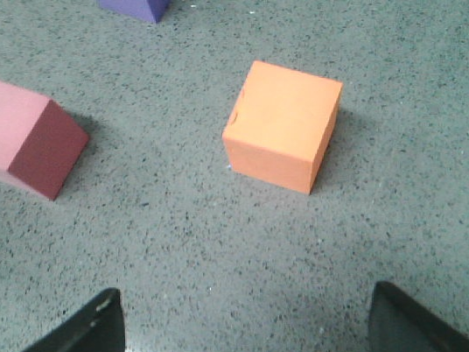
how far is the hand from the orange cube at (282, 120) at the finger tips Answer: 0.178 m.
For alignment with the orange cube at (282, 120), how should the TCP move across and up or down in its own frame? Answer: Right by 0.019 m; up by 0.022 m.
